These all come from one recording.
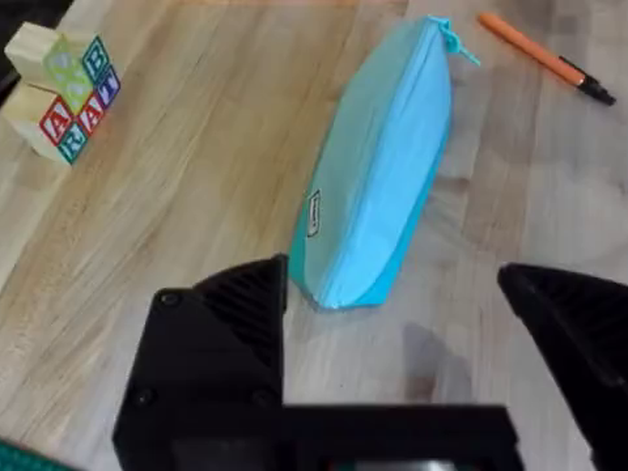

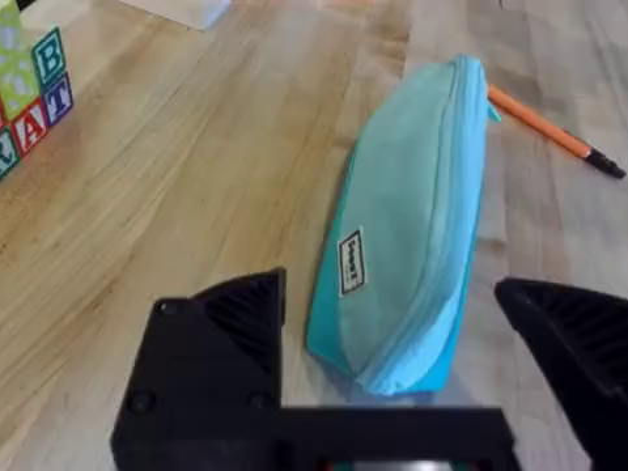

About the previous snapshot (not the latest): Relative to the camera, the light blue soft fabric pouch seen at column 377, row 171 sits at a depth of 11.8 in.
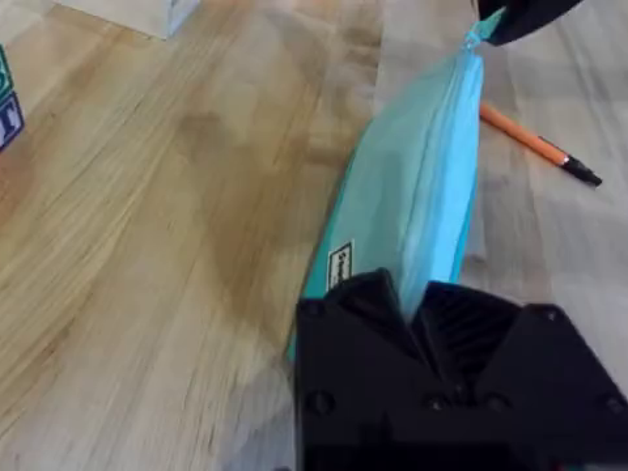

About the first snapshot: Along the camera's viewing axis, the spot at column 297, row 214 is 15.0 in out.
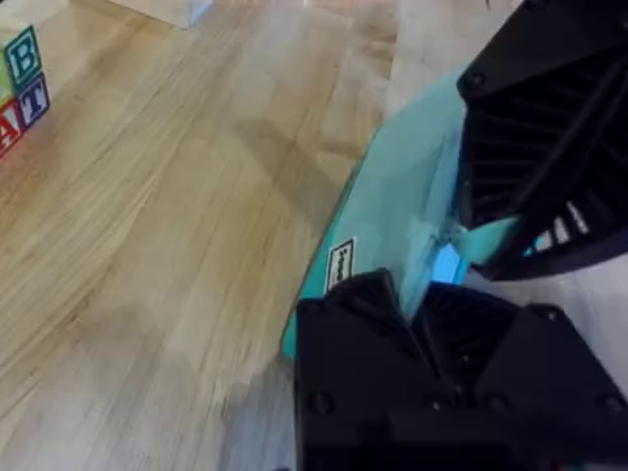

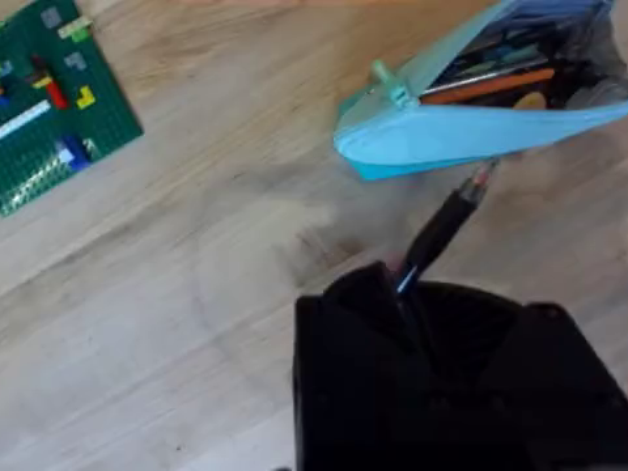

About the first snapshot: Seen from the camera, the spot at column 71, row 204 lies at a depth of 14.7 in.
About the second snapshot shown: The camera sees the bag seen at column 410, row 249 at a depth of 8.3 in.
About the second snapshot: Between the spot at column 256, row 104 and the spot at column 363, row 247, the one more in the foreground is the spot at column 363, row 247.
